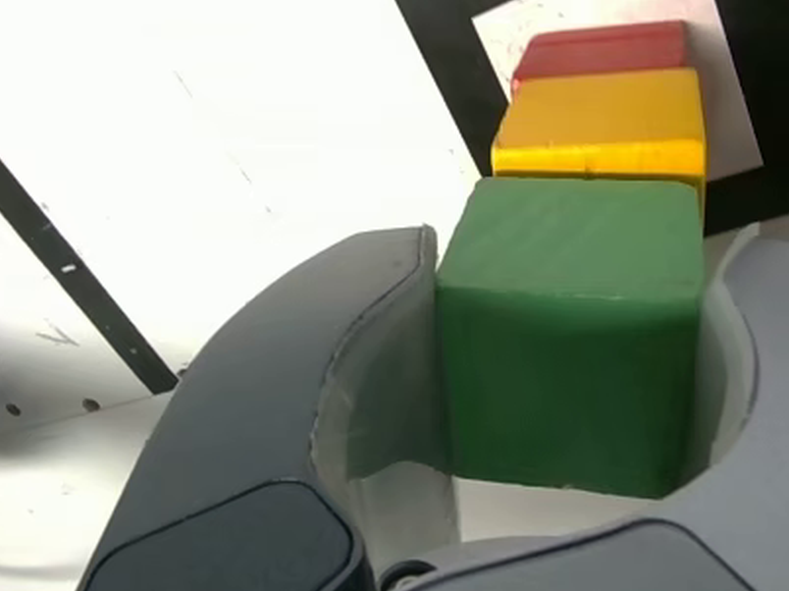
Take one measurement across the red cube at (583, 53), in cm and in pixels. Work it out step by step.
True size ≈ 4.2 cm
Endpoints: (519, 63), (688, 39)
Size in pixels = √((688 - 519)² + (63 - 39)²) = 171 px
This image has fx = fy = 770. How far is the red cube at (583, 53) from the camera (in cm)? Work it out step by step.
Distance from the camera = focal length · true size / size in pixels = 770 · 4.2 / 171 = 18.9 cm
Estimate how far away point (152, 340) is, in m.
0.325
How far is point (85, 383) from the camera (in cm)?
35.3
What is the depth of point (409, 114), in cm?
23.6
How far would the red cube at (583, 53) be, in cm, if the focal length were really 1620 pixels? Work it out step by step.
Distance from the camera = focal length · true size / size in pixels = 1620 · 4.2 / 171 = 39.8 cm
